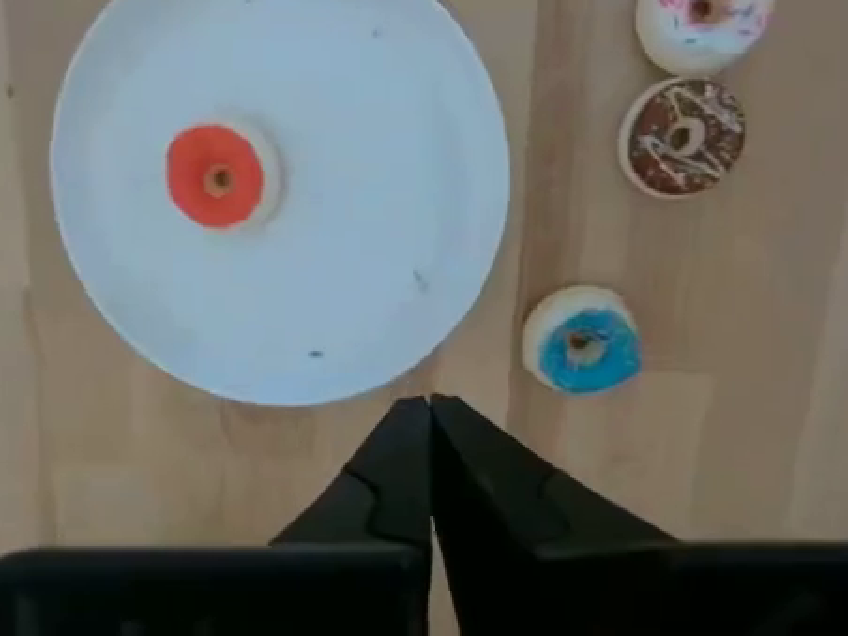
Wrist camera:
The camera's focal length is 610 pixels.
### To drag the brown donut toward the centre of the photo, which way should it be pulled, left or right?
left

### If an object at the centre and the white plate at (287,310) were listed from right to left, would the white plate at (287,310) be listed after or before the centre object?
after

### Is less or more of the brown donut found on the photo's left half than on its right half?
less

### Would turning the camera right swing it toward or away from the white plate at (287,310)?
away from

